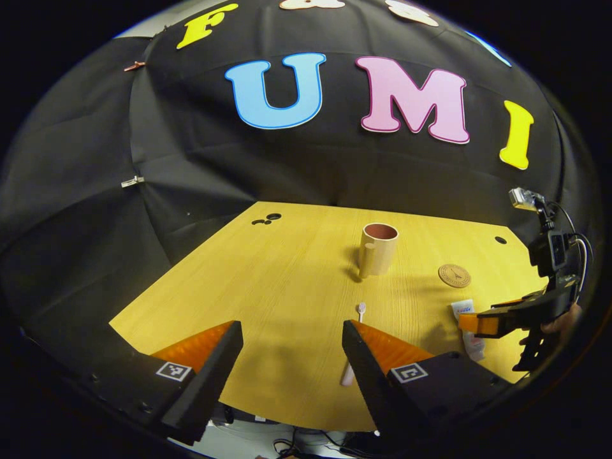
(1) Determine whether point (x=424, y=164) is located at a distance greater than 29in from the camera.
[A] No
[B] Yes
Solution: [A] No
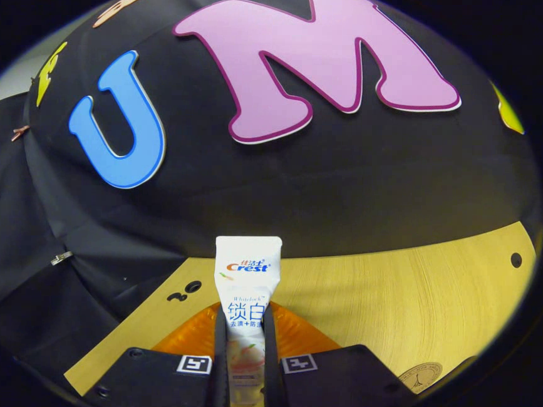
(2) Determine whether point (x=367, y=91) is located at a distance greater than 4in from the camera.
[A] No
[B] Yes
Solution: [B] Yes
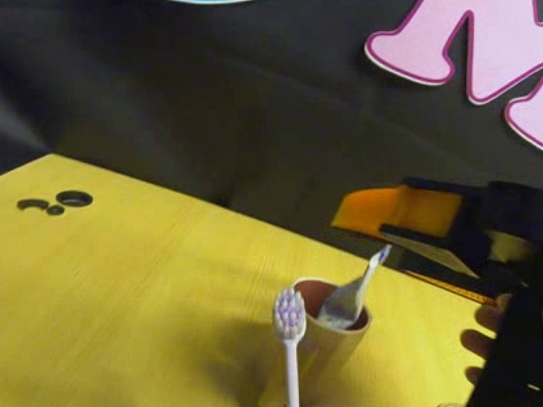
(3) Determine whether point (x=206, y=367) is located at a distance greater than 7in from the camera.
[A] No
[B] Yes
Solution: [B] Yes
